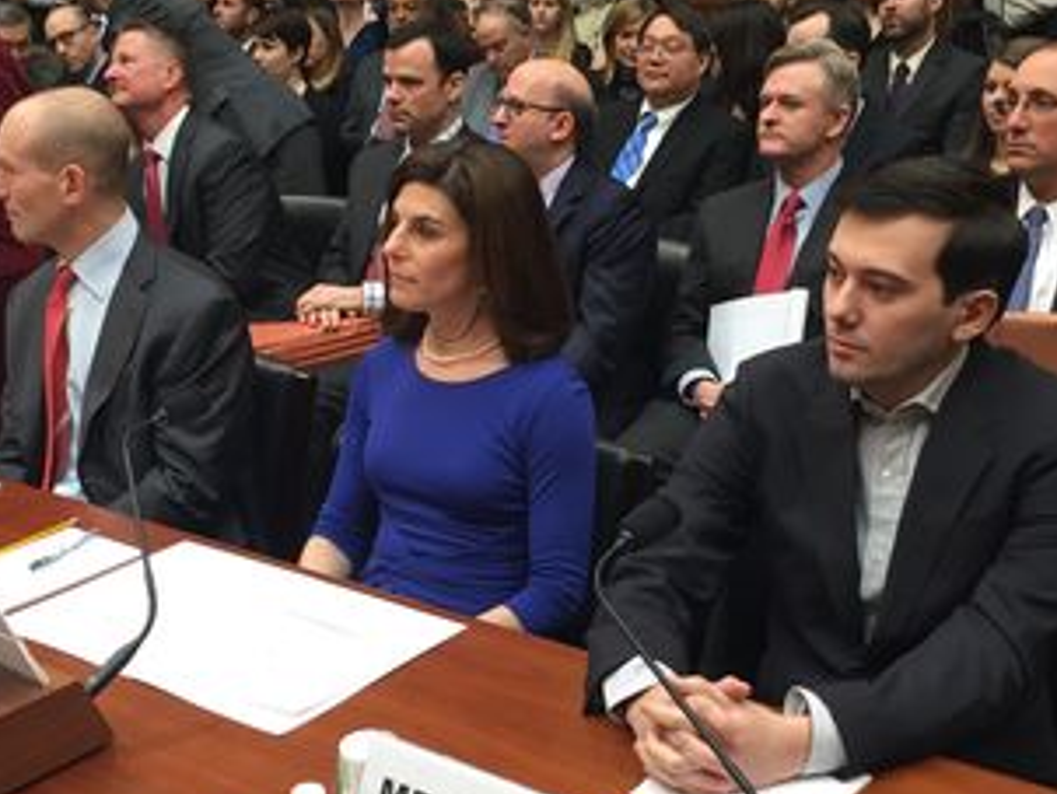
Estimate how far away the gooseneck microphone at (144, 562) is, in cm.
160.4
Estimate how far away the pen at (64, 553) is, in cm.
201.2
